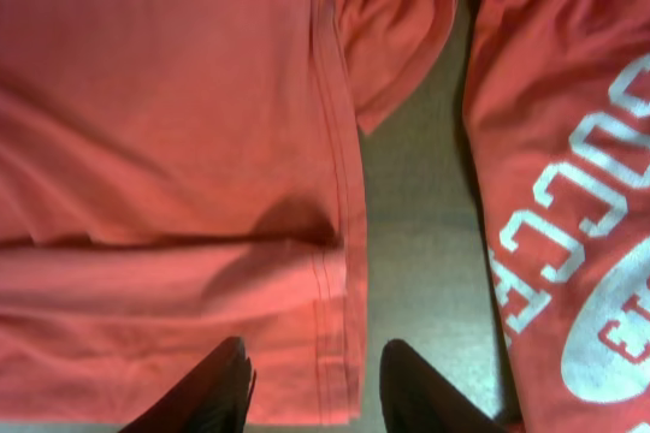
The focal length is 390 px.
What depth would a depth sensor at the camera report for the T-shirt at (x=574, y=79)? A rough figure will do. Answer: The depth is 235 mm.
The T-shirt at (x=574, y=79) is on the left or the right of the end effector? Answer: I'd say right.
Find the gripper-frame vertical offset from the pointing axis to the T-shirt at (x=574, y=79). A rough figure will do. Answer: Go 49 mm up.
